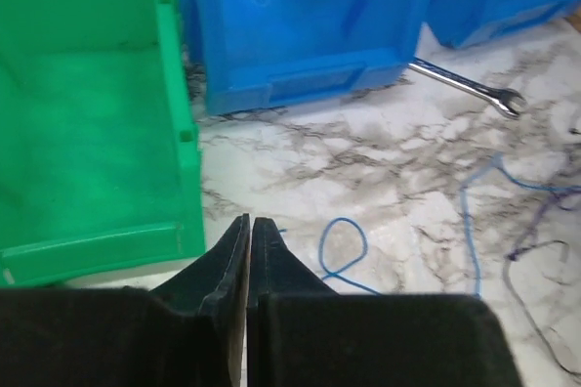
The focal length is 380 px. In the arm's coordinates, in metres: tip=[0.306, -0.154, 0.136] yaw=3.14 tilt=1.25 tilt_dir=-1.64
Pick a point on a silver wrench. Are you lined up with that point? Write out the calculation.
Silver wrench: pixel (510, 104)
Spot straight below the gripper: (226, 269)
Offset right in the image ≈ 0.257 m
Offset up in the image ≈ 0.156 m
Image right, in the arm's axes = (cos(yaw), sin(yaw)) = (cos(3.14), sin(3.14)) = (-1.000, 0.002)
Image up, in the arm's axes = (-sin(yaw), cos(yaw)) = (-0.002, -1.000)
Move = offset right × image right + offset up × image up = 0.257 × (-1.000, 0.002) + 0.156 × (-0.002, -1.000) = (-0.257, -0.155) m
Target = tip + move = (0.306, -0.154) + (-0.257, -0.155) = (0.049, -0.309) m
Distance to move = √((-0.257)² + (-0.155)²) = 0.300 m
Lined up (within 0.02 m)? 0.300 ≥ 0.02, so no
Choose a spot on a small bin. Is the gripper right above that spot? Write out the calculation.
Small bin: pixel (78, 154)
Spot straight below the gripper: (226, 269)
Offset right in the image ≈ -0.105 m
Offset up in the image ≈ 0.074 m
Image right, in the arm's axes = (cos(yaw), sin(yaw)) = (cos(3.14), sin(3.14)) = (-1.000, 0.002)
Image up, in the arm's axes = (-sin(yaw), cos(yaw)) = (-0.002, -1.000)
Move = offset right × image right + offset up × image up = -0.105 × (-1.000, 0.002) + 0.074 × (-0.002, -1.000) = (0.105, -0.074) m
Target = tip + move = (0.306, -0.154) + (0.105, -0.074) = (0.411, -0.228) m
Distance to move = √(0.105² + (-0.074)²) = 0.128 m
Lined up (within 0.02 m)? 0.128 ≥ 0.02, so no
